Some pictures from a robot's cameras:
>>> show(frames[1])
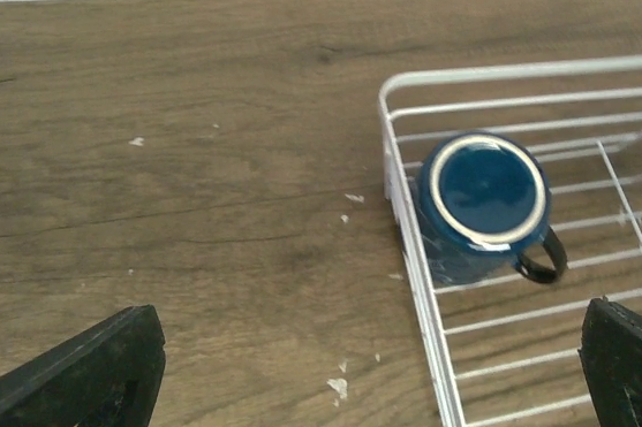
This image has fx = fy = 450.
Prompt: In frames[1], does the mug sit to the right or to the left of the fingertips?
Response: right

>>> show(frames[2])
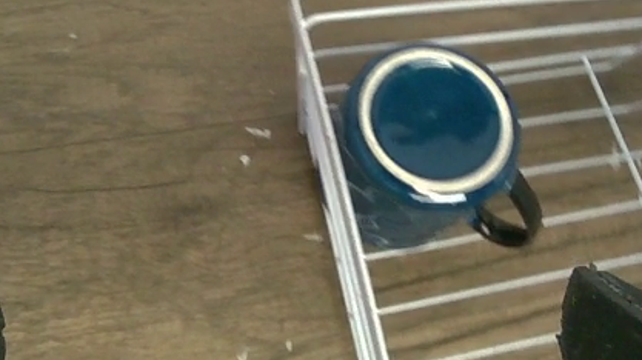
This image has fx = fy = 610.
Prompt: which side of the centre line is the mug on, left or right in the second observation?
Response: right

